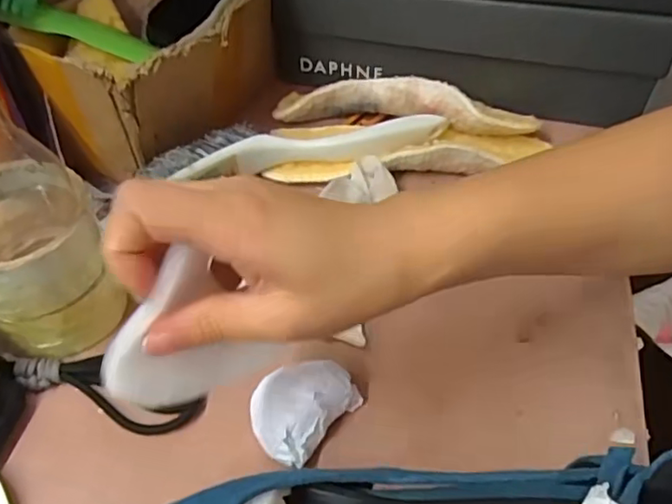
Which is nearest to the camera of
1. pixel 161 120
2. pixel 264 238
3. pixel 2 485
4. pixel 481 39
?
pixel 264 238

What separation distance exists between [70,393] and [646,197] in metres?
0.314

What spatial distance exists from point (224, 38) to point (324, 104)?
0.354ft

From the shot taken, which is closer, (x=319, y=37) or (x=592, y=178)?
(x=592, y=178)

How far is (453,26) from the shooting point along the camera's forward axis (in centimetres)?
46.9

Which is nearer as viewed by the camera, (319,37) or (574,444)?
(574,444)

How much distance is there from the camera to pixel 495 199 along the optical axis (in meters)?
0.258

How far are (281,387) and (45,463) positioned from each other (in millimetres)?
133

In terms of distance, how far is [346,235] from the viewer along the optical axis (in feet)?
0.744

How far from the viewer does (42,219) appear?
1.147 feet

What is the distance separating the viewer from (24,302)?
0.314m

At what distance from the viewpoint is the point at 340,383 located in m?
0.327

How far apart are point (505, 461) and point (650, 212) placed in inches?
5.60

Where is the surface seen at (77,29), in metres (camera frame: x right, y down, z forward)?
(-0.183, -0.157, 0.417)

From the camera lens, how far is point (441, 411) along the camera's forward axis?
33.5 cm

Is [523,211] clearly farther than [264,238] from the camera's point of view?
Yes

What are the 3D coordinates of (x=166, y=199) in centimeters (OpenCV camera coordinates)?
(-5.8, -1.8, 20.5)

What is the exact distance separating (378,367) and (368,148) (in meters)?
0.171

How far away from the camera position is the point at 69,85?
0.382 meters

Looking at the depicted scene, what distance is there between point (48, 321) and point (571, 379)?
0.298 m

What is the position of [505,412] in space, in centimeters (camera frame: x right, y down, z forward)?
(9.2, 8.7, 33.6)

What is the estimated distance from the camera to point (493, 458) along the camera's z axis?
0.320 metres

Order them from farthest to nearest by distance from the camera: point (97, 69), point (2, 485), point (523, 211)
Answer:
point (97, 69)
point (2, 485)
point (523, 211)
